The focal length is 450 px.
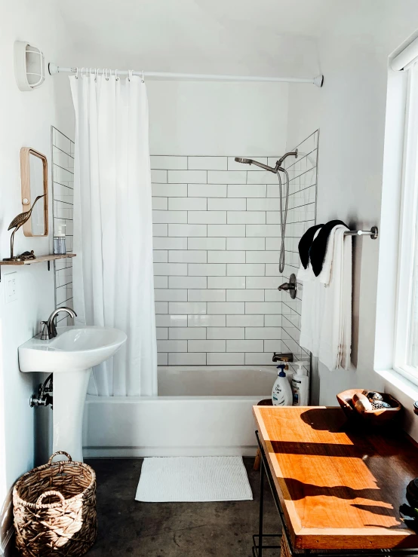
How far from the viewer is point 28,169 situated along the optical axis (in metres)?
2.19

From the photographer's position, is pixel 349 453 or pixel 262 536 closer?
pixel 349 453

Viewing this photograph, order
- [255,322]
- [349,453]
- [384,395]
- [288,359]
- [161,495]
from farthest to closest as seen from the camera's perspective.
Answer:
[255,322] → [288,359] → [161,495] → [384,395] → [349,453]

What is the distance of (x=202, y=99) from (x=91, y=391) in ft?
7.40

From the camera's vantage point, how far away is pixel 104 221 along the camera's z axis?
265 centimetres

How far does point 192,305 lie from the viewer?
357cm

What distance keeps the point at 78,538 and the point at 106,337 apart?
3.22 feet

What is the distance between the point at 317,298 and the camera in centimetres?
229

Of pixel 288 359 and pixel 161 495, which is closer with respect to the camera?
pixel 161 495

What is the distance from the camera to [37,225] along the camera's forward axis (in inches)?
93.7

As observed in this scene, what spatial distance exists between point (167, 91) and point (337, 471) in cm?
295

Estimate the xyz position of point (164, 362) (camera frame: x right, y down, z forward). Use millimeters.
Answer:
(-350, 670, 3578)

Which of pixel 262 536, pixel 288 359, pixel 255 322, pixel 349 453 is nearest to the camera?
pixel 349 453

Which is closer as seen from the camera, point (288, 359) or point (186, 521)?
point (186, 521)

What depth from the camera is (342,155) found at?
7.39 ft

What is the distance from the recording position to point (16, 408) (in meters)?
2.13

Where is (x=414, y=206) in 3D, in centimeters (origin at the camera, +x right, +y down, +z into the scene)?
(79, -28, 174)

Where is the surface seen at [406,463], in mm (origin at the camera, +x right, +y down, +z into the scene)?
(587, 550, 1343)

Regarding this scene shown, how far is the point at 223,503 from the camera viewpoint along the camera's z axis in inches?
93.3

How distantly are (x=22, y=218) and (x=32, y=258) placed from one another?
0.19 meters

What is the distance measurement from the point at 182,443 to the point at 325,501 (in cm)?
177

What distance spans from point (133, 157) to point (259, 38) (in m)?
1.14

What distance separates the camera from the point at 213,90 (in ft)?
11.2
